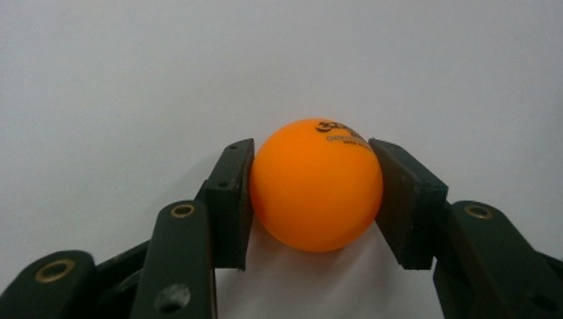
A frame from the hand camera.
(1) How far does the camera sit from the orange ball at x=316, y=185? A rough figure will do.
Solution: 7 cm
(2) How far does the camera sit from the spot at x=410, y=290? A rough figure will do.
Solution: 10 cm
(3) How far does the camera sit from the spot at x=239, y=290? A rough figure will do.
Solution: 10 cm
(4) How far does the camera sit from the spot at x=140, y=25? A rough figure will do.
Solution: 16 cm
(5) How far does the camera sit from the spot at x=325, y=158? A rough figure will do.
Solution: 7 cm
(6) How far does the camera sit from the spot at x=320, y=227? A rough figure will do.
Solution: 7 cm
